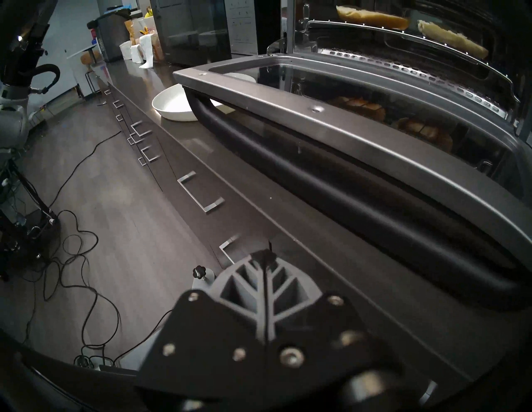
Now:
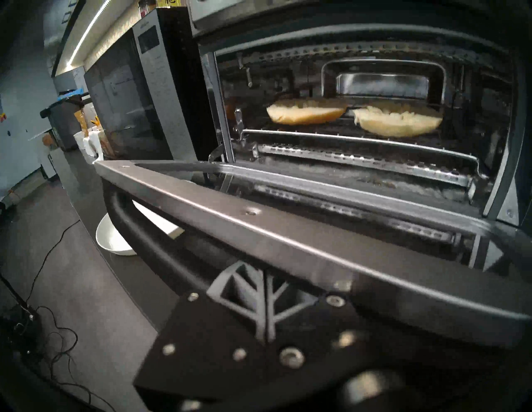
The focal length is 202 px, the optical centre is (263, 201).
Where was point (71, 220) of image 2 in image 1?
[105, 135]
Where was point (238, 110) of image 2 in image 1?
[307, 5]
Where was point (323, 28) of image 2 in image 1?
out of view
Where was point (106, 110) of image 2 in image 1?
[165, 10]
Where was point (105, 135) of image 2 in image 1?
[158, 38]
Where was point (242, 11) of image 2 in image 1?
out of view
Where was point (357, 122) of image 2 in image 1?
[420, 26]
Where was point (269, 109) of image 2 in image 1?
[339, 6]
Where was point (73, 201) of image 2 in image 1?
[121, 91]
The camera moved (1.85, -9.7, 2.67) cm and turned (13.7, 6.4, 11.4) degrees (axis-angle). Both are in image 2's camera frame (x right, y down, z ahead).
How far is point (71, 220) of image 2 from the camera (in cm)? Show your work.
Match in image 1: (105, 135)
Lens distortion: too large to triangulate
Depth by eye ~ 207.7 cm
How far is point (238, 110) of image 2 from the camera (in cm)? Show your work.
Match in image 1: (307, 5)
Lens distortion: too large to triangulate
Depth by eye ~ 27.8 cm
